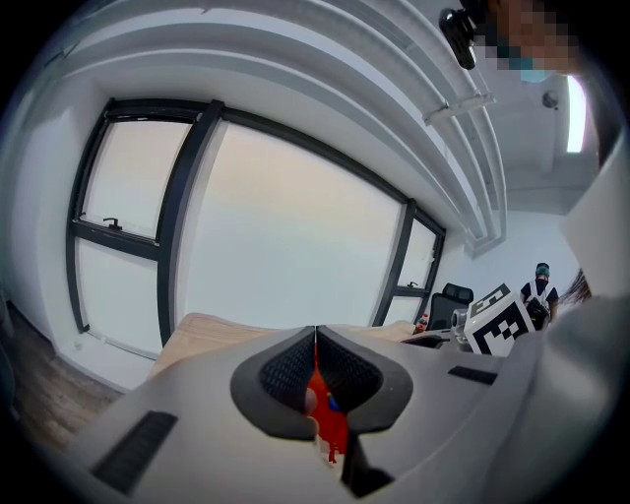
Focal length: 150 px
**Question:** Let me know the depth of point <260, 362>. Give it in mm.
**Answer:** approximately 60 millimeters

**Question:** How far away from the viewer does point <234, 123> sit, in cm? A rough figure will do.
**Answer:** approximately 66 centimeters

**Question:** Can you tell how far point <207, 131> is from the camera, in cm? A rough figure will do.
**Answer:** approximately 55 centimeters

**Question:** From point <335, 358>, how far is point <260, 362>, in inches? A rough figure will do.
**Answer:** approximately 2 inches

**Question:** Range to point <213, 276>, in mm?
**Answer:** approximately 773 millimeters

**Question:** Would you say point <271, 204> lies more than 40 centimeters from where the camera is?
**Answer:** yes

